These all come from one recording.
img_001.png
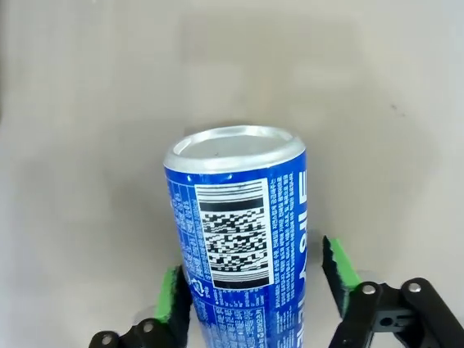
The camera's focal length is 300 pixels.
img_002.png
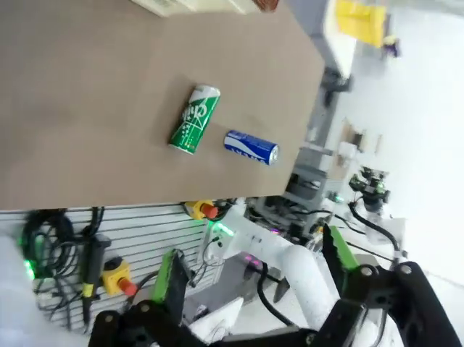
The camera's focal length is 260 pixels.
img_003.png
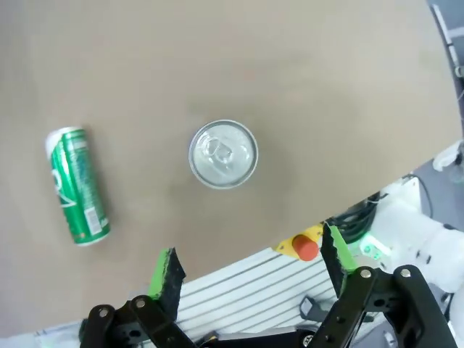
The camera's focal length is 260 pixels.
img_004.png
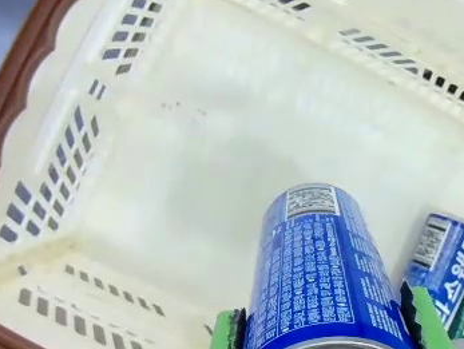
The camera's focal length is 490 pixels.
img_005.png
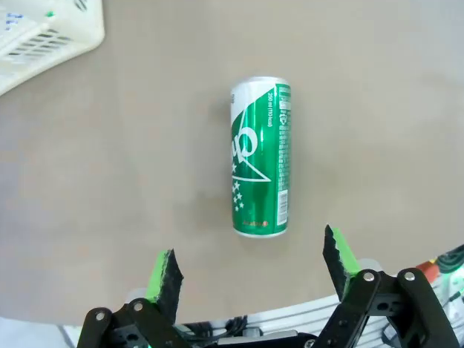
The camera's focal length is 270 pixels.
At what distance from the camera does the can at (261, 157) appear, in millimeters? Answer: about 212 millimeters
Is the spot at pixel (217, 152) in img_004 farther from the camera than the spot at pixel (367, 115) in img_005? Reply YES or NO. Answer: YES
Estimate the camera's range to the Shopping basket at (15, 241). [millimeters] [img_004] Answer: about 251 millimeters
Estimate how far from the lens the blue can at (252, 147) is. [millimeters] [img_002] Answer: about 595 millimeters
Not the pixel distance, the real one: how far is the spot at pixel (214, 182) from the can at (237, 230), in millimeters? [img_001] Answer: about 17 millimeters
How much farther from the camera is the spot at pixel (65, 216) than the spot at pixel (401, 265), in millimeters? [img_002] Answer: about 401 millimeters
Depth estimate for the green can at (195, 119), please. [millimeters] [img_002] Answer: about 471 millimeters
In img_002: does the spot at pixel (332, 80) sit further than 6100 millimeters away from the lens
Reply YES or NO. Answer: NO
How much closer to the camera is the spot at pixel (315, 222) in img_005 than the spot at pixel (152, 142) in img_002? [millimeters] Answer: 183 millimeters
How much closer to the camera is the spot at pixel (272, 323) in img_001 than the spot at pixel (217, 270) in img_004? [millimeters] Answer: 276 millimeters
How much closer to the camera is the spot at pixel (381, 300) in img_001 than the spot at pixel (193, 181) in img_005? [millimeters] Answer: 174 millimeters
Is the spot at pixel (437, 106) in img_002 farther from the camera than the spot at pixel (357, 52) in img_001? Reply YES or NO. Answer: YES
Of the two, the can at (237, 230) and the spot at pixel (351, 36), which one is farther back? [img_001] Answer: the spot at pixel (351, 36)
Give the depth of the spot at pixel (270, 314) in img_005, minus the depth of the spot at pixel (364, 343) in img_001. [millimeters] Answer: 382 millimeters
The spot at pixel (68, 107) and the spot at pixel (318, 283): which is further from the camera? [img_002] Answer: the spot at pixel (318, 283)
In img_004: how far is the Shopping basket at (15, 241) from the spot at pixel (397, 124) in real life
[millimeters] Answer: about 306 millimeters
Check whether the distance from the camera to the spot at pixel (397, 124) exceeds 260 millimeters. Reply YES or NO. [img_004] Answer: YES
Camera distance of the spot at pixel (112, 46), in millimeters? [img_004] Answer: about 276 millimeters
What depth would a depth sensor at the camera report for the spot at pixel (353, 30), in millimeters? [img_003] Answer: about 325 millimeters
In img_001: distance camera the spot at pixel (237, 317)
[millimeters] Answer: about 106 millimeters
